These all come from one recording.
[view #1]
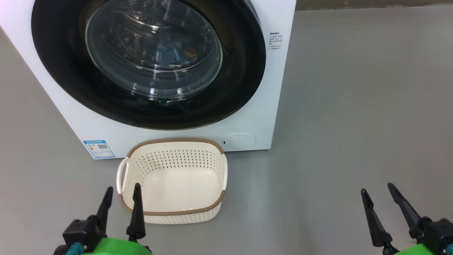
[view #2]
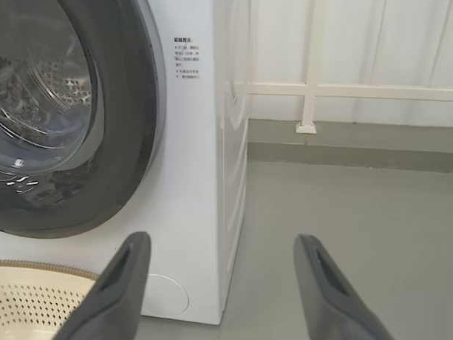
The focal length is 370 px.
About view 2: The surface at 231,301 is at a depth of 68.8 centimetres.
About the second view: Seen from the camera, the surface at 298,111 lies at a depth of 129.4 centimetres.
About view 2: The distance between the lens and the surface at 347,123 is 131.0 centimetres.
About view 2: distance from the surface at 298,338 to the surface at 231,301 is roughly 14.2 centimetres
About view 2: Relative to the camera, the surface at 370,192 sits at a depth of 107.1 centimetres.
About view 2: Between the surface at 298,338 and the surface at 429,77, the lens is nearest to the surface at 298,338.
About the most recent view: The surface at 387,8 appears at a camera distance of 109.7 centimetres.
